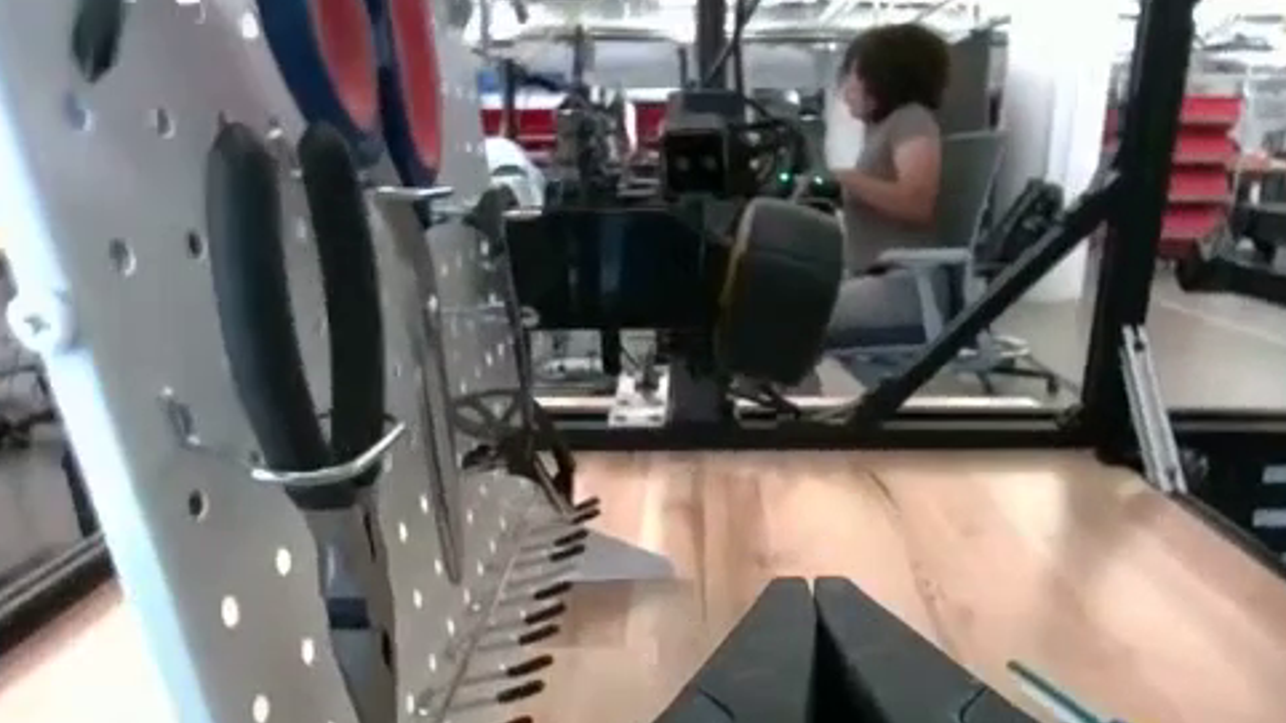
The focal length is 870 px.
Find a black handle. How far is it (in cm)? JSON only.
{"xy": [244, 206], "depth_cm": 15.0}
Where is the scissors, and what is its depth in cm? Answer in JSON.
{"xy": [321, 465], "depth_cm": 17.4}
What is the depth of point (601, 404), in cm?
83.5
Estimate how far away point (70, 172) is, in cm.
15.0
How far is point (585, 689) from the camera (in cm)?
42.7
